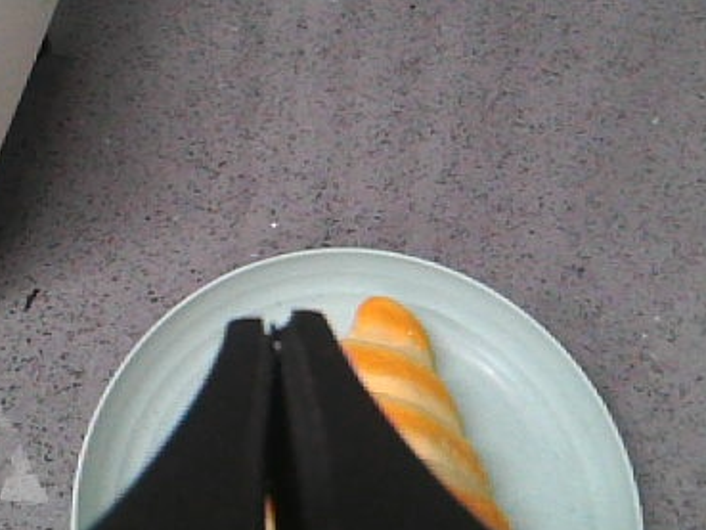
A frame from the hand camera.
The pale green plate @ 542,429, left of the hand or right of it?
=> Right.
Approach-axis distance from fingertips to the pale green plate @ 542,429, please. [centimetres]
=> The pale green plate @ 542,429: 19.8 cm.
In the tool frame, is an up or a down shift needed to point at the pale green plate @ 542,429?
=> It's down.
